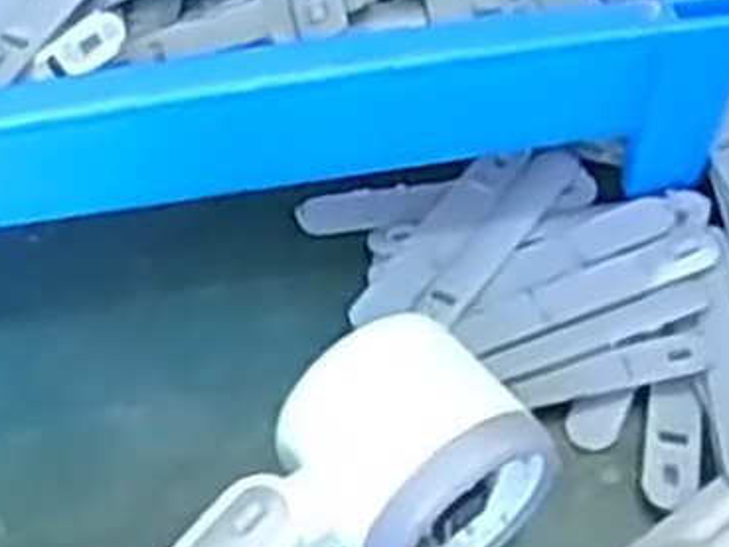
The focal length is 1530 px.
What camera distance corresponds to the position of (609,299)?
0.466m

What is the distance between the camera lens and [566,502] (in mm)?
439

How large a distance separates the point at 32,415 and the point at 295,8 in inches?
5.71

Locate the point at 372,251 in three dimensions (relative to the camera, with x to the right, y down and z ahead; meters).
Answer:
(0.002, -0.007, 0.486)

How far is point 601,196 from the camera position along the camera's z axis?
50.7 cm

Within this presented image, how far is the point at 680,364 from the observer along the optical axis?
0.454m

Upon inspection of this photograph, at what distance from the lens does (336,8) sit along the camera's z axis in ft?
1.492

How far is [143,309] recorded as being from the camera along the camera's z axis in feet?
1.571

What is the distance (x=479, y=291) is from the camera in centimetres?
46.5

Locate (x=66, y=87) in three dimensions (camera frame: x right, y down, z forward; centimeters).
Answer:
(-8.8, -5.4, 44.2)

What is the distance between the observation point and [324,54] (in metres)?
0.452

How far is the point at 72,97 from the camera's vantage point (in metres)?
0.441

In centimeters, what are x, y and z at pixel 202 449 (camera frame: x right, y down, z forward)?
(-4.7, 5.1, 44.4)
